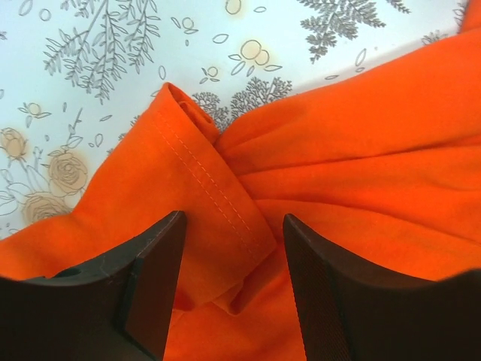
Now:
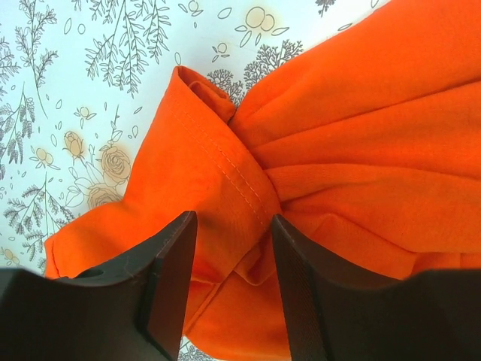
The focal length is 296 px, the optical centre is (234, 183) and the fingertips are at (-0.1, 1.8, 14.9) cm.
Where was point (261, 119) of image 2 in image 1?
[248, 149]
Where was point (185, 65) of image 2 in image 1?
[171, 82]
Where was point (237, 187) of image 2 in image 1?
[223, 212]
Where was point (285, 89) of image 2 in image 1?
[275, 125]
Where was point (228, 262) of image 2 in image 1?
[206, 290]
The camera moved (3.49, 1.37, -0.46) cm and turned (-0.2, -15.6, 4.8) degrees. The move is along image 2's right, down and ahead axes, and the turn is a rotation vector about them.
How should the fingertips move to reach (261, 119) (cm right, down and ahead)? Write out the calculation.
Match in image 1: (248, 149)
Lens distortion: small
Without the rotation = (248, 149) rotated by (0.2, 15.6, -4.8) degrees = (329, 142)
Disparity in x = 329 - 261 = 68 px
Pixels from centre = 329 - 234 = 95 px
Depth = (focal length × move right - pixels from centre × move ahead) / disparity = (296 × 3.49 - 95 × (-0.46)) / 68 = (1033.04 - (-43.7)) / 68 = 1076.74 / 68 = 15.8 cm
Right of the camera = (x - centre x) × depth / focal length = (261 - 234) × 15.8 / 296 = 1.4 cm
Down from the camera = (y - centre y) × depth / focal length = (119 - 183) × 15.8 / 296 = -3.4 cm
From the fingertips = (right, down, depth) - fingertips = (1.4, -3.4, 15.8) - (-0.1, 1.8, 14.9) = (1.5, -5.2, 0.9) cm
Between the fingers? no
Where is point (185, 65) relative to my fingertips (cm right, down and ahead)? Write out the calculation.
Match in image 1: (171, 82)
Lens distortion: small
Without the rotation = (171, 82) rotated by (0.2, 15.6, -4.8) degrees = (244, 85)
Disparity in x = 244 - 185 = 59 px
Pixels from centre = 244 - 234 = 10 px
Depth = (focal length × move right - pixels from centre × move ahead) / disparity = (296 × 3.49 - 10 × (-0.46)) / 59 = (1033.04 - (-4.6)) / 59 = 1037.64 / 59 = 17.6 cm
Right of the camera = (x - centre x) × depth / focal length = (185 - 234) × 17.6 / 296 = -2.9 cm
Down from the camera = (y - centre y) × depth / focal length = (65 - 183) × 17.6 / 296 = -7.0 cm
From the fingertips = (right, down, depth) - fingertips = (-2.9, -7.0, 17.6) - (-0.1, 1.8, 14.9) = (-2.8, -8.8, 2.7) cm
Between the fingers? no
